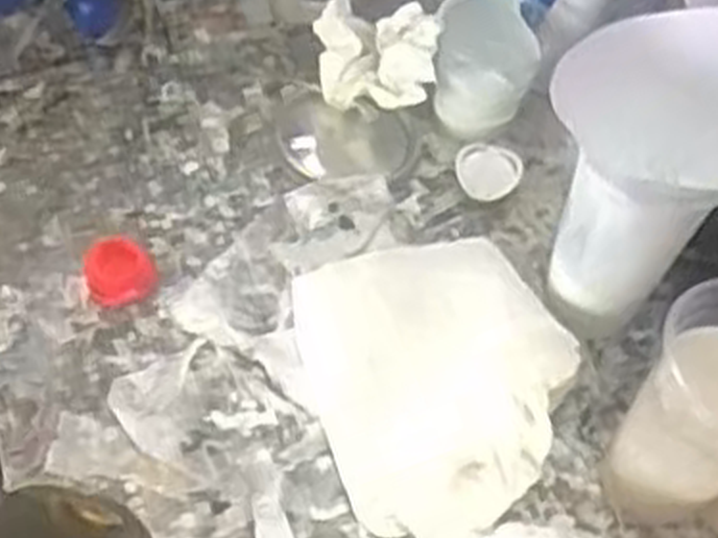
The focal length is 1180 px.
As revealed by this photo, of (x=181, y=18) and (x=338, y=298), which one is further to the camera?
(x=181, y=18)

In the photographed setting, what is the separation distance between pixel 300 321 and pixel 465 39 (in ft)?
0.728

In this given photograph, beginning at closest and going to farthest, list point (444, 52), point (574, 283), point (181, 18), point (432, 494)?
point (432, 494)
point (574, 283)
point (444, 52)
point (181, 18)

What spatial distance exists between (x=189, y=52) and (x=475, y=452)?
36.0 cm

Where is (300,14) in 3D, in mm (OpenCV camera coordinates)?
(-42, -184, 850)

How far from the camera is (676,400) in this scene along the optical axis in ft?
1.917

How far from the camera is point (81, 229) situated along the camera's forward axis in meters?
0.722

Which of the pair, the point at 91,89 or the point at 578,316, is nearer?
the point at 578,316

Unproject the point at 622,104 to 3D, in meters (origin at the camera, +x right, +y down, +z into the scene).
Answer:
(0.138, -0.086, 0.633)

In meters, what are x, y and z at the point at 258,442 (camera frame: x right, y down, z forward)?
(-0.055, 0.095, 0.641)

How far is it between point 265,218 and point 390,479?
19.6 centimetres

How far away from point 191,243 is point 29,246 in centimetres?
9.9

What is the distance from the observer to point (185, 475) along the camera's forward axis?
627 mm

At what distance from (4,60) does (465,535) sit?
1.497 ft

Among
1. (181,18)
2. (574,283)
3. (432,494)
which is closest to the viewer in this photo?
(432,494)

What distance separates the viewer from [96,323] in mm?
681

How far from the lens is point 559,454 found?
2.169 feet

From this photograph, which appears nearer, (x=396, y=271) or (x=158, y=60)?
(x=396, y=271)

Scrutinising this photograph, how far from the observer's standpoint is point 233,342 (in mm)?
673

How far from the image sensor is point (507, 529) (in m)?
0.588

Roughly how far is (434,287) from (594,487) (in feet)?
0.460

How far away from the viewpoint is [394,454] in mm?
630

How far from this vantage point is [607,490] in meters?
0.660
